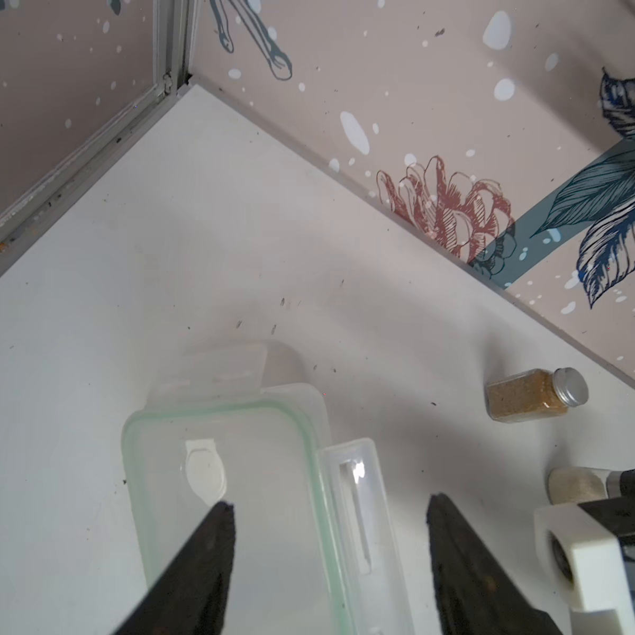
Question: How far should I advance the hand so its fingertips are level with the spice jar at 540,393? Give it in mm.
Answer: Roughly 286 mm.

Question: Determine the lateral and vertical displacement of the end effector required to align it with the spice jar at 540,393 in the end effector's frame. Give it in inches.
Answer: 10.3 in right, then 7.7 in down.

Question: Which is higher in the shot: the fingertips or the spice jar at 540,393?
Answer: The spice jar at 540,393.

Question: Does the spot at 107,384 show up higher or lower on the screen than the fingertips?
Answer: Higher.

